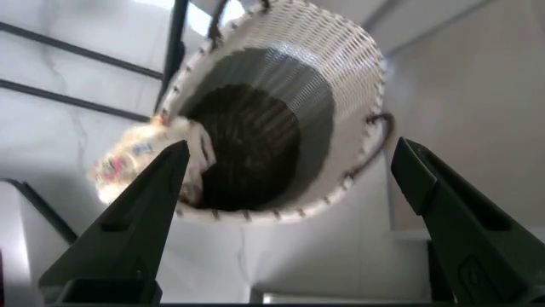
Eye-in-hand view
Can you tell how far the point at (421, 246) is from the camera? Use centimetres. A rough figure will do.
That's 110 cm.

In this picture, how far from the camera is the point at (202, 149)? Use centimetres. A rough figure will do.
38 cm or so.

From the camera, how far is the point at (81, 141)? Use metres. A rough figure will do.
0.68 m from the camera.

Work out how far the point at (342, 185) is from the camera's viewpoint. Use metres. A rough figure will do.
It's 0.41 m away.

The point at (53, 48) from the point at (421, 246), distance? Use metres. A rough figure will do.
roughly 1.40 m

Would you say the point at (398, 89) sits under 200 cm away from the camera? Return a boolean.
True

